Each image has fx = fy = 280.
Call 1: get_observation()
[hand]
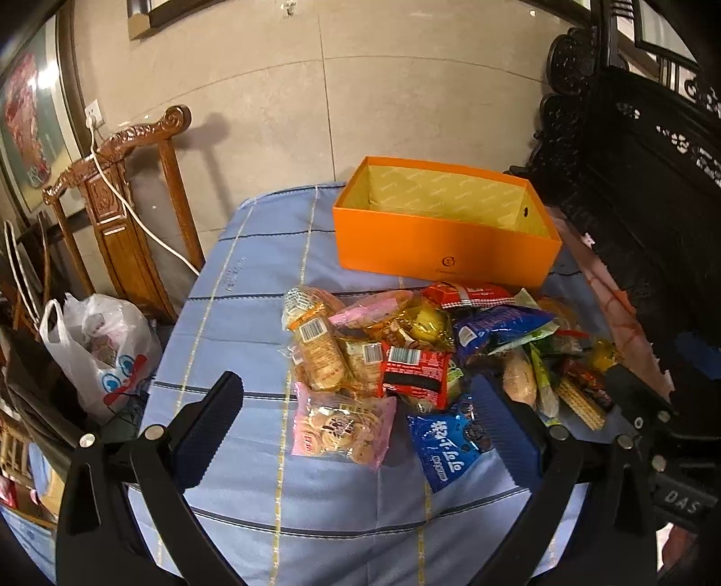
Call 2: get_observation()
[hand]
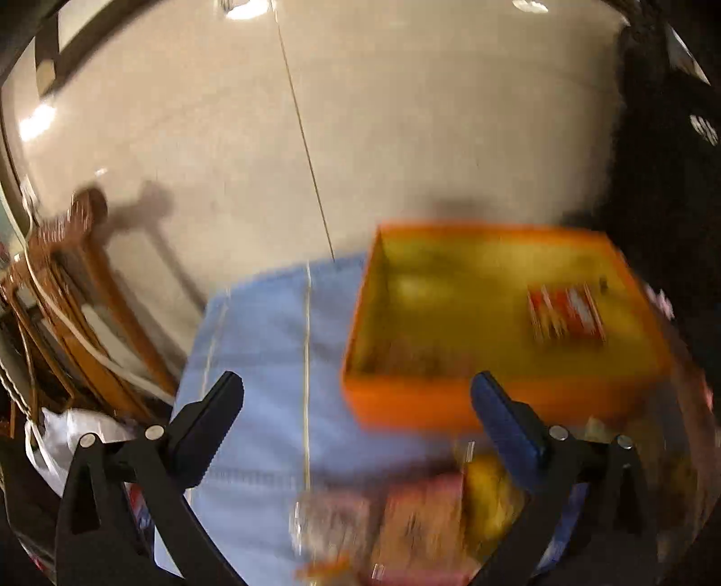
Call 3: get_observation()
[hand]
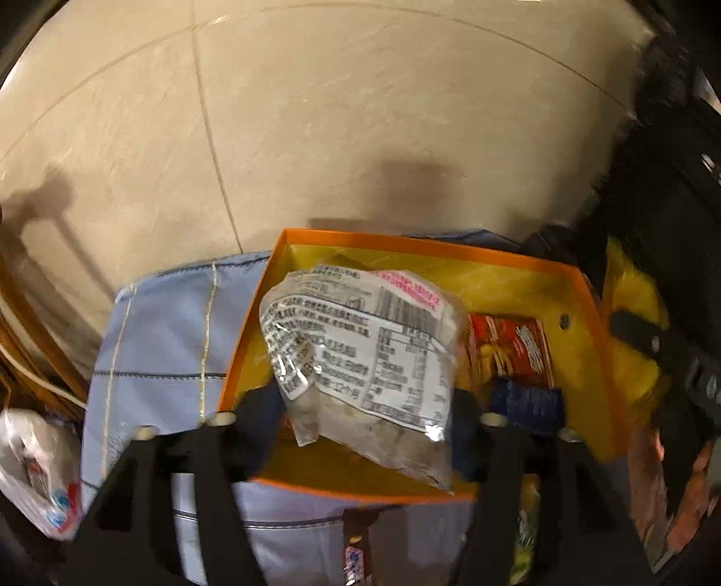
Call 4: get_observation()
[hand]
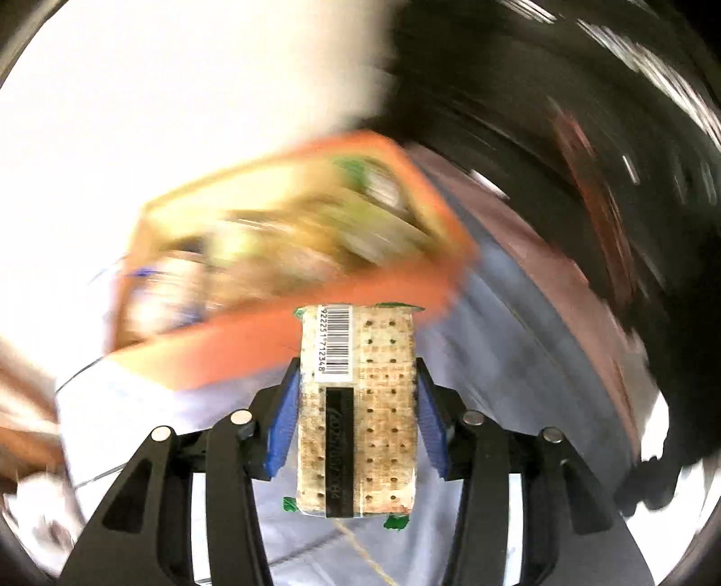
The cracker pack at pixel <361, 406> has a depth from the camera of nine centimetres.
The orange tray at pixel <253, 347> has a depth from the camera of twenty-four centimetres.
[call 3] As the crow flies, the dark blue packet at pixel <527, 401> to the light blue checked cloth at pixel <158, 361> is forty centimetres.
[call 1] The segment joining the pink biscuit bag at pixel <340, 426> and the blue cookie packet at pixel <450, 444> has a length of ten centimetres.
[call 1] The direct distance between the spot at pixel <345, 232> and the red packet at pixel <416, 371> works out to twenty-two centimetres.
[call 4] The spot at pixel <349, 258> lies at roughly twenty-four centimetres from the camera.
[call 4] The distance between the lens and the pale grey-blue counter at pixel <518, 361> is twenty-seven centimetres.
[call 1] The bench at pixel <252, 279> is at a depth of forty-three centimetres.
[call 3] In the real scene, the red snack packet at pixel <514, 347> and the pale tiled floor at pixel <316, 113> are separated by thirty-one centimetres, point to point.
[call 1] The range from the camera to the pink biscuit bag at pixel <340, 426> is twenty-three centimetres.
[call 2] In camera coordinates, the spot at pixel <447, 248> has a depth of thirty-one centimetres.
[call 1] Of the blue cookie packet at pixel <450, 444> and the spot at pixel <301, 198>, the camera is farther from the spot at pixel <301, 198>.
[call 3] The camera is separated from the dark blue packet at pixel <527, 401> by twenty-one centimetres.
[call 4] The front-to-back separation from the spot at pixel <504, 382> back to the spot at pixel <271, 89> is four centimetres.
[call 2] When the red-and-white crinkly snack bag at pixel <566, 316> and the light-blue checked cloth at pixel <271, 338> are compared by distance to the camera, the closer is the red-and-white crinkly snack bag.
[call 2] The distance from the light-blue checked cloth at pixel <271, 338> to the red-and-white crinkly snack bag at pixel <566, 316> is thirty-nine centimetres.
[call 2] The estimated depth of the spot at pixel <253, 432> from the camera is twenty-eight centimetres.
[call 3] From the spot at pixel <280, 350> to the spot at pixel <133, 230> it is thirty-five centimetres.
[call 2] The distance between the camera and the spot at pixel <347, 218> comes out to thirty-eight centimetres.
